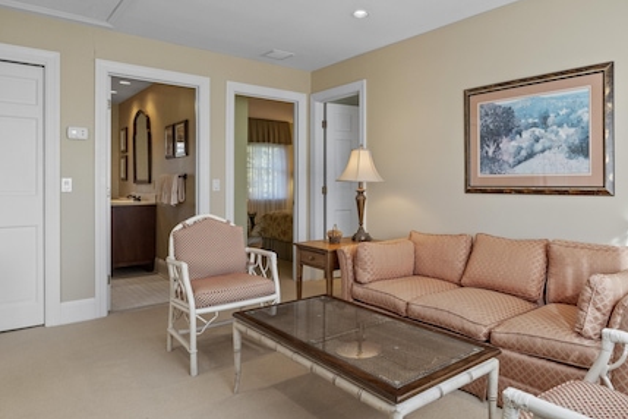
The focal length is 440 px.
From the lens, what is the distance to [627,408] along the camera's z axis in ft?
4.29

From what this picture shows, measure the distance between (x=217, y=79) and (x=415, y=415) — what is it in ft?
12.0

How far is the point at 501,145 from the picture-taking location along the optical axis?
3076mm

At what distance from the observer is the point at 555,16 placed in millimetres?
2695

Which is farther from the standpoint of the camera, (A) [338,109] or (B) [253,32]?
(A) [338,109]

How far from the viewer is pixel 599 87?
2.49 meters

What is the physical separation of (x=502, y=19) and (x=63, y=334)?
4114mm

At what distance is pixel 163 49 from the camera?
4.30m

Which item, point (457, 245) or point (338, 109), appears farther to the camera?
point (338, 109)

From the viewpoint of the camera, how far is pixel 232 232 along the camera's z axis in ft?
11.8

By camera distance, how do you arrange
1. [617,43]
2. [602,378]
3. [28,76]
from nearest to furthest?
[602,378]
[617,43]
[28,76]

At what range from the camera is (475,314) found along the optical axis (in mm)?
2389

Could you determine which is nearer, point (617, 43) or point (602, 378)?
point (602, 378)

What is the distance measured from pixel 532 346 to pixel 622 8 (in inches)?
81.4

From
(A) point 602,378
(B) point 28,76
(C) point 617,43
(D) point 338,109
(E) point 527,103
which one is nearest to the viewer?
(A) point 602,378

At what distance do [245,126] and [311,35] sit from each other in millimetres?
2222

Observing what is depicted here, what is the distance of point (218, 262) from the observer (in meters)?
3.48

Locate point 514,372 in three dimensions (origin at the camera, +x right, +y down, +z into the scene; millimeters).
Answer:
(1023, 828, 2160)

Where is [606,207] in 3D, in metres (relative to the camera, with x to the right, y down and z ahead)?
(1.83, -0.01, 2.52)

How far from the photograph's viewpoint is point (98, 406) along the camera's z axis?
8.41 ft

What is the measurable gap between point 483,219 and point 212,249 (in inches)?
81.6

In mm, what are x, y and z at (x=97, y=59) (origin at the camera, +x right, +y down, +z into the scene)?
(-1833, -1305, 4020)

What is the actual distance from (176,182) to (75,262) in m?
1.73
